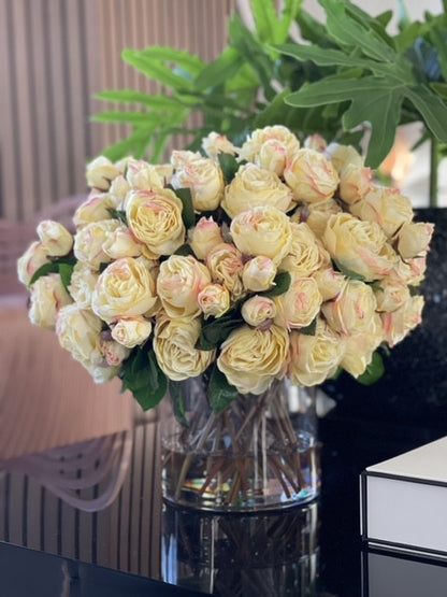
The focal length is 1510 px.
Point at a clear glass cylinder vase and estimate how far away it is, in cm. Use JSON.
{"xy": [242, 450], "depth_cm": 175.4}
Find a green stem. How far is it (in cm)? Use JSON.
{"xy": [433, 171], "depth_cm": 221.5}
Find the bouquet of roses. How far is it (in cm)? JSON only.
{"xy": [231, 268], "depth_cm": 160.3}
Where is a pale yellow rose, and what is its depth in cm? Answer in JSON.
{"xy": [254, 357], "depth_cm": 160.9}
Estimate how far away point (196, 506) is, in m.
1.77
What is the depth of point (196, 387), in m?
1.77
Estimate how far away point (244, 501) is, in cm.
175.0
